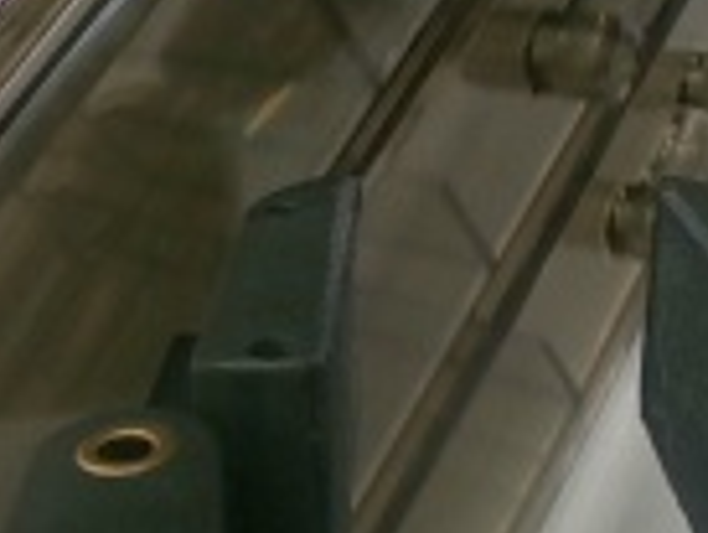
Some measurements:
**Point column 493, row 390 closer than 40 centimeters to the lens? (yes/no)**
yes

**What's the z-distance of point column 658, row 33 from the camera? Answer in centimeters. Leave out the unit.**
15.6

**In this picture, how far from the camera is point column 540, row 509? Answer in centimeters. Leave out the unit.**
15.8

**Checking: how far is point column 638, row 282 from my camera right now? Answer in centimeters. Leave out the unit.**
16.5

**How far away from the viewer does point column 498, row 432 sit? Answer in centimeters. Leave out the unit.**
14.7

